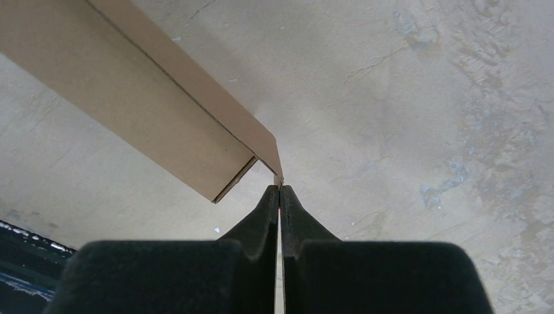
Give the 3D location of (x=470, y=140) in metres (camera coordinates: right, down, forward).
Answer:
(0.187, -0.021, 0.280)

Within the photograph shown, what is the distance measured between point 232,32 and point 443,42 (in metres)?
0.182

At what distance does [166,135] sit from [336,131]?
6.28 inches

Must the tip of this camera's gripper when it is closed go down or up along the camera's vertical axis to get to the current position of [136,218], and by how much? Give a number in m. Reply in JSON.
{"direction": "down", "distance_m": 0.042}

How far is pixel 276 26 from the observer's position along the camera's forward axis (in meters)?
0.232

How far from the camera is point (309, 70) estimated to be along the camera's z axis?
0.806ft

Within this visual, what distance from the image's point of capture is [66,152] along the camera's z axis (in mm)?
257

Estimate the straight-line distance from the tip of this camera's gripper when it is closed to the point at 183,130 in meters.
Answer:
0.063

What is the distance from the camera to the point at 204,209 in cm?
28.7

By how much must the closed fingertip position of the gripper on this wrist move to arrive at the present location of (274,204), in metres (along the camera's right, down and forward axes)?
(-0.001, 0.002, -0.036)

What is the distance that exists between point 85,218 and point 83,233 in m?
0.020

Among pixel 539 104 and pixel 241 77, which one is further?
pixel 539 104

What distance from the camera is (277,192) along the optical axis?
0.130 metres

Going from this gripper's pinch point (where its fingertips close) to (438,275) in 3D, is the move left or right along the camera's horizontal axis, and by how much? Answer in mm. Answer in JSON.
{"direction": "right", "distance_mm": 19}

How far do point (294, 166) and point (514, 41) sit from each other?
22.5 cm

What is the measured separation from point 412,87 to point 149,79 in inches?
8.64

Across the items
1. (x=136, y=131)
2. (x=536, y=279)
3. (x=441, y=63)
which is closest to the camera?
(x=136, y=131)

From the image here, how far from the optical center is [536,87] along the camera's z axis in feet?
0.868

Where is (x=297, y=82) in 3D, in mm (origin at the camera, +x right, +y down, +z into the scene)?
(13, -70, 249)

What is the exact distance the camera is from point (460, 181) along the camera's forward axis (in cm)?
29.5

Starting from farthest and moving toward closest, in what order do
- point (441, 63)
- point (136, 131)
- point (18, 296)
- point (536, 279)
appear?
1. point (536, 279)
2. point (18, 296)
3. point (441, 63)
4. point (136, 131)

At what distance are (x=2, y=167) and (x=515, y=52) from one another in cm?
47.8

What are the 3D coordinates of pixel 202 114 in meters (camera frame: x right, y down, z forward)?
(-0.044, -0.026, 0.155)

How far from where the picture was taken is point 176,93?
148mm

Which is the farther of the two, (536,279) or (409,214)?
(536,279)

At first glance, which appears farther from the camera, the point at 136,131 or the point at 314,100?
the point at 314,100

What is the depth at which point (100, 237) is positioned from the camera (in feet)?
0.956
